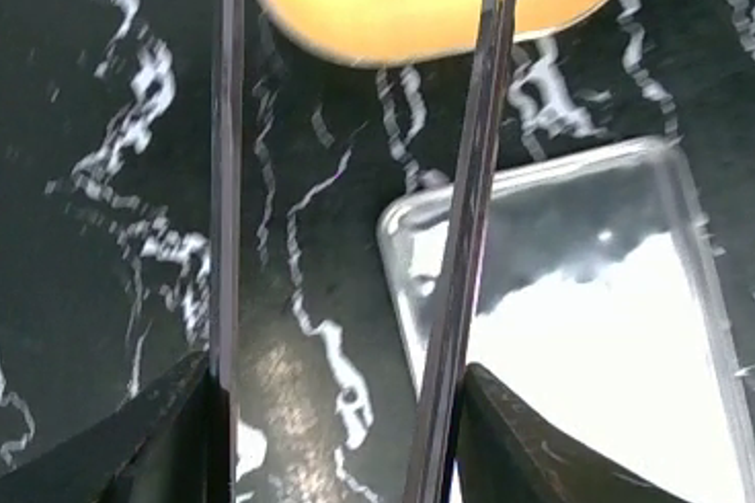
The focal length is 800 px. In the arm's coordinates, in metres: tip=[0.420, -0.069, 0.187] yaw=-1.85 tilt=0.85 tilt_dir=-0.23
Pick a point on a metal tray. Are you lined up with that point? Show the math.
Metal tray: pixel (600, 321)
Where the gripper would land, going straight down: (372, 308)
Error right in the picture ≈ 0.090 m
Error up in the picture ≈ -0.003 m
Picture right, in the arm's axes = (cos(yaw), sin(yaw)) = (cos(-1.85), sin(-1.85)) = (-0.276, -0.961)
Picture up, in the arm's axes = (-sin(yaw), cos(yaw)) = (0.961, -0.276)
Move = error right × picture right + error up × picture up = 0.090 × (-0.276, -0.961) + (-0.003) × (0.961, -0.276) = (-0.028, -0.086) m
New position = tip + move = (0.420, -0.069) + (-0.028, -0.086) = (0.392, -0.155) m
Distance to move = √((-0.028)² + (-0.086)²) = 0.090 m
Lined up (within 0.02 m)? 0.090 ≥ 0.02, so no
